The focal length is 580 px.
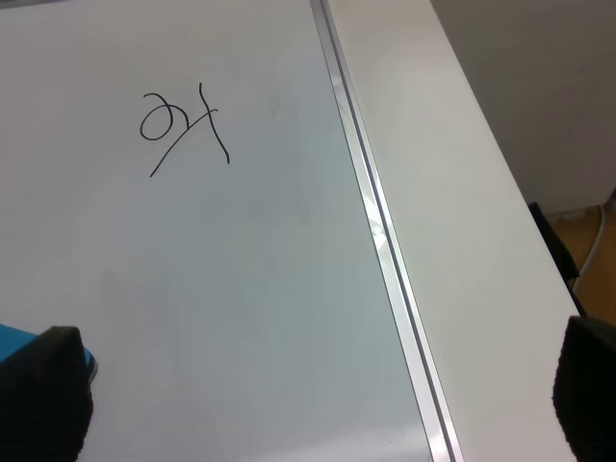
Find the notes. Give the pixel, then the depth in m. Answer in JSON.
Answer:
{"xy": [185, 119], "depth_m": 0.561}

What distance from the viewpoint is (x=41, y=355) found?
102mm

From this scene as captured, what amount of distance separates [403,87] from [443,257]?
0.681 feet

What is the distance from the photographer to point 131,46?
62.7cm

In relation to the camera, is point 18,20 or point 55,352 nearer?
point 55,352

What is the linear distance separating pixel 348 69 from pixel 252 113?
11.4cm

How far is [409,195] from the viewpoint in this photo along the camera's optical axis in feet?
1.655

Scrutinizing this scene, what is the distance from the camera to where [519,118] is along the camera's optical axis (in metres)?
1.045

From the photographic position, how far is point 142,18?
25.89 inches

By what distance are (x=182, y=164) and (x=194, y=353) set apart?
0.187 meters

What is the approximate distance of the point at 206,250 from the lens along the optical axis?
47.0 centimetres

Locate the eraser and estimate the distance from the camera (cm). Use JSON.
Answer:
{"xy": [12, 339], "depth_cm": 40.9}

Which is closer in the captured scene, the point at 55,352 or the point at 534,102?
the point at 55,352

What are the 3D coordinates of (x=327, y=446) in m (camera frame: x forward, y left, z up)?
(0.377, -0.011, -0.137)

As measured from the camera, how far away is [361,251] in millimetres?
469

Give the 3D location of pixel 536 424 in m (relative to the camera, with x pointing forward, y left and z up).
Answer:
(0.386, -0.147, -0.126)

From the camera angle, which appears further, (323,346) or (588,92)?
(588,92)

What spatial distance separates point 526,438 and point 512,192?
0.213 metres

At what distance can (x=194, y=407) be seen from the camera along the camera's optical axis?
392mm
